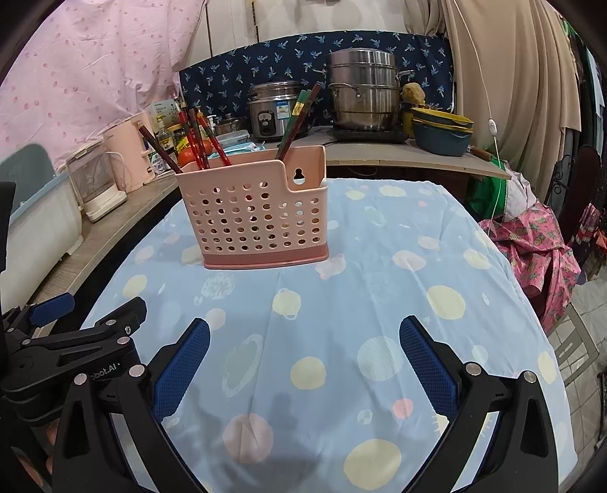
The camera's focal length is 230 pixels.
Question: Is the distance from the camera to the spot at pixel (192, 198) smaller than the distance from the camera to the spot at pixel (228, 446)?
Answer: No

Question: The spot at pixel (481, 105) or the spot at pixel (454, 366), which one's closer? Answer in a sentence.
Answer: Between the spot at pixel (454, 366) and the spot at pixel (481, 105), the one more in the foreground is the spot at pixel (454, 366).

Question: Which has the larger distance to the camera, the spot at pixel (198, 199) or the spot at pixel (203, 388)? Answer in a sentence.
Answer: Of the spot at pixel (198, 199) and the spot at pixel (203, 388), the more remote from the camera is the spot at pixel (198, 199).

